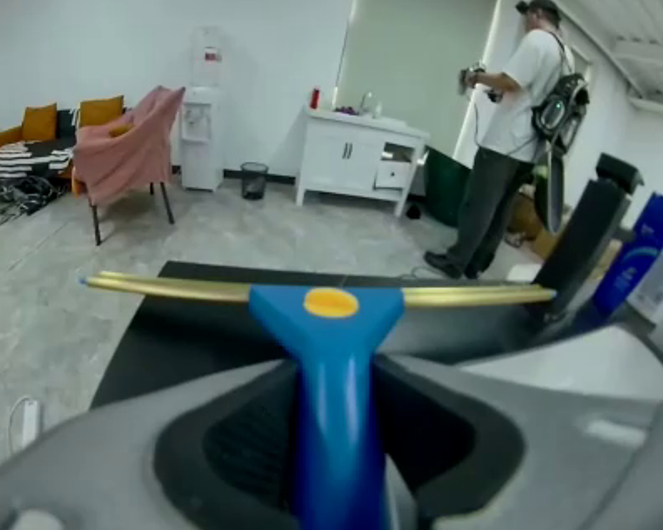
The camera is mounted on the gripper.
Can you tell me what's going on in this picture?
A blue tool with a yellow oval and a gold-coloured crossbar is held up close to the camera in a room where a man with a backpack stands near a white sink cabinet.
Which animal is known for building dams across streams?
The beaver
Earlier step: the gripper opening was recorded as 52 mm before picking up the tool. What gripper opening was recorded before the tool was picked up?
The recorded gripper opening was 52 mm.
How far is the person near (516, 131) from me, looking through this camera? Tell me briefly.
93.9 centimeters, roughly.
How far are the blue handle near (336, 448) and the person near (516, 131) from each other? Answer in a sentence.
I'd say 140.9 centimeters.
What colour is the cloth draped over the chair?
Pink
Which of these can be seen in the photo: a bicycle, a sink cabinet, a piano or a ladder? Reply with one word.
Cabinet
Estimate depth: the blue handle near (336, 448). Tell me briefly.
8.5 centimeters.
